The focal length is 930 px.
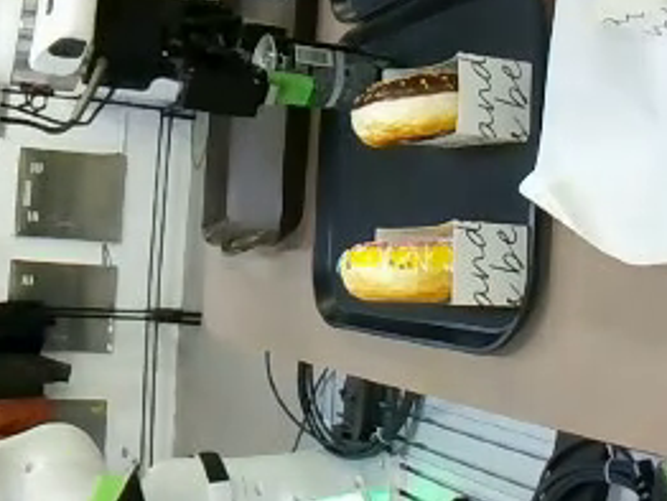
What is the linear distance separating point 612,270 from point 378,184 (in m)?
0.27

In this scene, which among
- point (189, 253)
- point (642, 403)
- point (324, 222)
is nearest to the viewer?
point (642, 403)

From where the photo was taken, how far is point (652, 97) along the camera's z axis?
1.396 feet

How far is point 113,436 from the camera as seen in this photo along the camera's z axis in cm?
376.4

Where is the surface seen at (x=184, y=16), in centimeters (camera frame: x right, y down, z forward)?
(-9.7, -15.1, 58.3)

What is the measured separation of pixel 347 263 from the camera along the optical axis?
2.084ft

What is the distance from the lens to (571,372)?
51.8 cm

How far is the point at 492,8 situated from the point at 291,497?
58.3 cm

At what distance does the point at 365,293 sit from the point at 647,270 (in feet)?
0.72

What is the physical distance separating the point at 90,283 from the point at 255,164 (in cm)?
296.8

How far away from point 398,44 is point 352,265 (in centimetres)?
17.7

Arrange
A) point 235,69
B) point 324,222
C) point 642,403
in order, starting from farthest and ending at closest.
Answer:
point 324,222 → point 235,69 → point 642,403

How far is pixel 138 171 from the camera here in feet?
12.46

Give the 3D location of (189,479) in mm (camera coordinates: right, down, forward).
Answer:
(-149, 237, 935)

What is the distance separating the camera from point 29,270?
3.67m

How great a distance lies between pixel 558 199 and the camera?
46.3 centimetres

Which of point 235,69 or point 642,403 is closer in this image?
point 642,403

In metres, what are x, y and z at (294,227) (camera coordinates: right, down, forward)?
(-0.037, -0.021, 0.862)

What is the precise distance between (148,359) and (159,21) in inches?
131.61

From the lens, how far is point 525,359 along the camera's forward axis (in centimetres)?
55.6

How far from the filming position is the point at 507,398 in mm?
569

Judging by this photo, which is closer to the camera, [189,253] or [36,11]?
[36,11]

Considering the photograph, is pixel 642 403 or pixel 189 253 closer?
pixel 642 403
